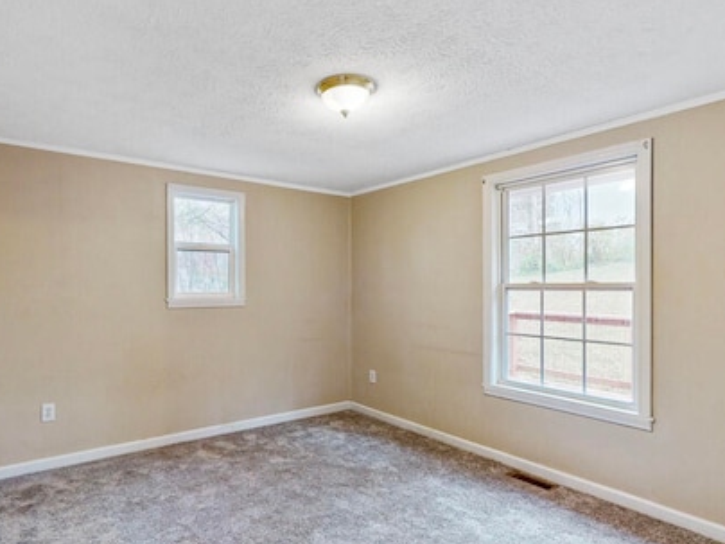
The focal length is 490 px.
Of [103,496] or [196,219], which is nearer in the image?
[103,496]

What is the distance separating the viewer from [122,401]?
3.59 m

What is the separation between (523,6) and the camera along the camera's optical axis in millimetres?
1857

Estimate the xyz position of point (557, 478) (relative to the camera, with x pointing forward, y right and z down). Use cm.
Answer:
(349, 125, 136)

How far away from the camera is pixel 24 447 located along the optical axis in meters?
3.11

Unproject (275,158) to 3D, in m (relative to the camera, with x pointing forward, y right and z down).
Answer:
(3.83, -0.71, -0.91)

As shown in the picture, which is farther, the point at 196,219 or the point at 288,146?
the point at 196,219

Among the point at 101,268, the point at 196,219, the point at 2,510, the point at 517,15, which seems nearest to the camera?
the point at 517,15

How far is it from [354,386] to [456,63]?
365cm

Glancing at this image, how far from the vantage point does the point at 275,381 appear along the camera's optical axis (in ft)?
15.1

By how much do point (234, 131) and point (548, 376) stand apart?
109 inches

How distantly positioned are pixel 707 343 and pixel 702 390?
10.0 inches

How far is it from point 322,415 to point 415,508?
2038 mm

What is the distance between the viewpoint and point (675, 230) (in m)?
3.02

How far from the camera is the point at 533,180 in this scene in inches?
146

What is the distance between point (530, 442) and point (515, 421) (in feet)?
0.54

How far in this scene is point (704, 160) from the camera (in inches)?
115

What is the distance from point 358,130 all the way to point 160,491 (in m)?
2.65

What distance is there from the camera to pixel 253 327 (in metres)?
4.45

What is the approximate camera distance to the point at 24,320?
3121mm

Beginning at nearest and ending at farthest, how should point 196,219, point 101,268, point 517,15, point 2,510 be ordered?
1. point 517,15
2. point 2,510
3. point 101,268
4. point 196,219

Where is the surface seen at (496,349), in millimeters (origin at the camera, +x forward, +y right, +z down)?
(3936, 986, 585)

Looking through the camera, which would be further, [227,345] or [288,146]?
[227,345]
